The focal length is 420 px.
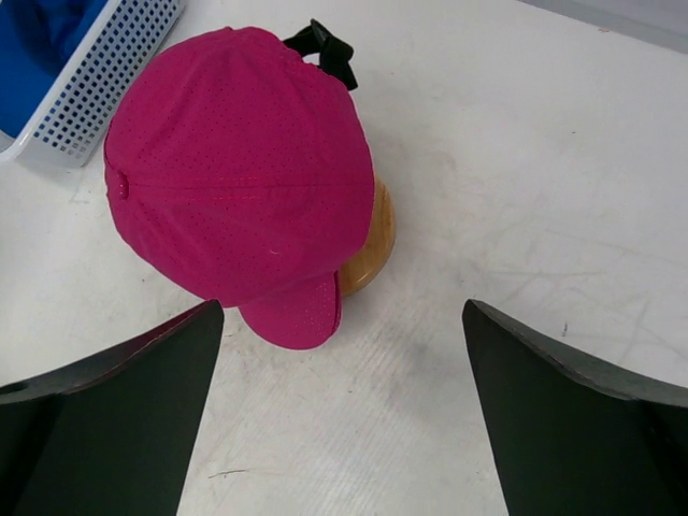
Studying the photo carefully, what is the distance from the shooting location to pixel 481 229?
0.403m

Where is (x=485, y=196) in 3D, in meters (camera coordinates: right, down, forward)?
(0.137, -0.066, 0.409)

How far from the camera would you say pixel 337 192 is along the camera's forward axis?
23.6cm

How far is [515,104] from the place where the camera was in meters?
0.422

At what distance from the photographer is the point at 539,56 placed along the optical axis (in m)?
0.428

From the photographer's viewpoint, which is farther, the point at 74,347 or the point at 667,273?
the point at 74,347

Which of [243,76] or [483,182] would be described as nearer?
[243,76]

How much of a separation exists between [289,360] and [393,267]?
140 millimetres

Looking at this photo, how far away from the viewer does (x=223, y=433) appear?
419 mm

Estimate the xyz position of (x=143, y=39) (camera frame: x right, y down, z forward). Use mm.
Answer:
(-249, -276, 512)

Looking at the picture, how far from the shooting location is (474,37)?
45.1cm

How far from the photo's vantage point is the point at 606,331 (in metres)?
0.358

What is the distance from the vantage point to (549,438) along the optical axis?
8.9cm

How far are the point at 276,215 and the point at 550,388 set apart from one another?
0.163 metres

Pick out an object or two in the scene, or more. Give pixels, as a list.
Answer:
- wooden disc (371, 242)

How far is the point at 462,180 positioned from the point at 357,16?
0.245 m

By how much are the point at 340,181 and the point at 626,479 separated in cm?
19.3

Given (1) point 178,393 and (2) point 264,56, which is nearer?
(1) point 178,393
